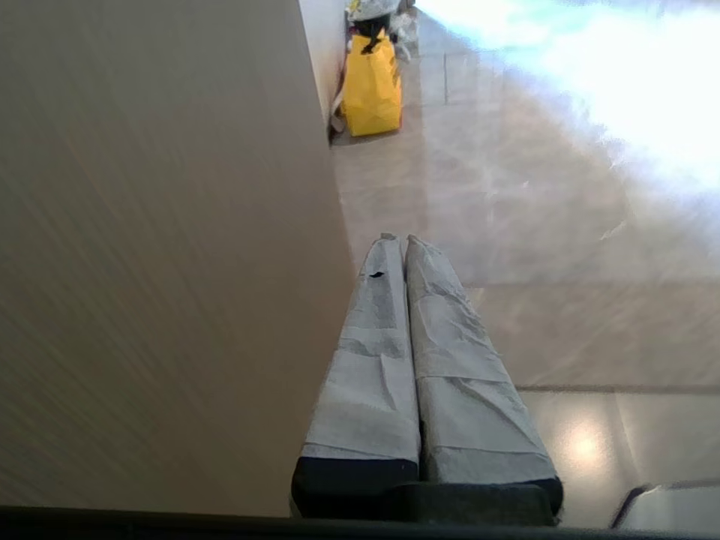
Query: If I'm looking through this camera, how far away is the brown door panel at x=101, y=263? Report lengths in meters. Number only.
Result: 0.197
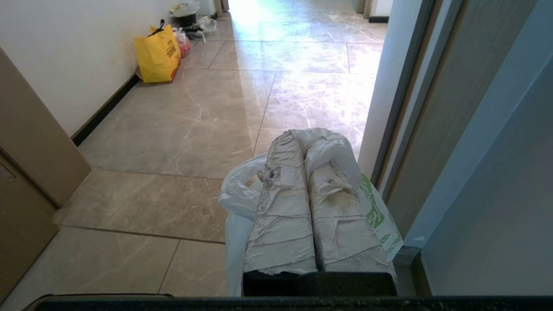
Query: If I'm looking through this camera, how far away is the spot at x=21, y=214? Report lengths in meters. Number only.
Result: 0.782
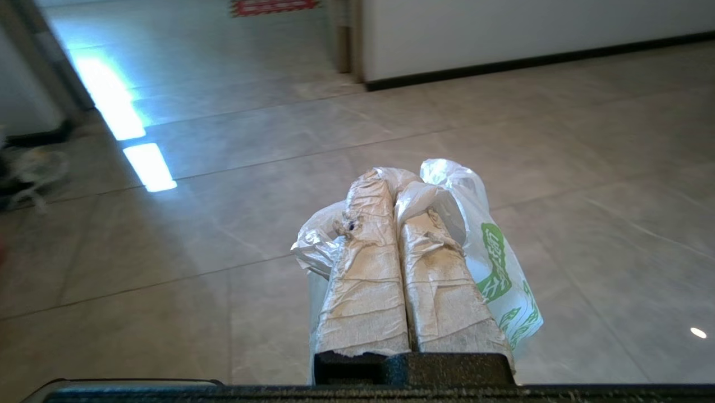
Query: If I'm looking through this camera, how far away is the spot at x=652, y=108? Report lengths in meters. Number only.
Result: 1.448
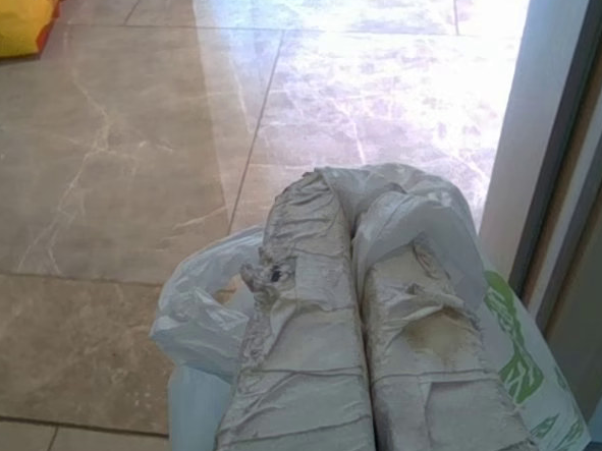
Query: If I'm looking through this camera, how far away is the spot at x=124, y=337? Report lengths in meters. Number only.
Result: 0.966
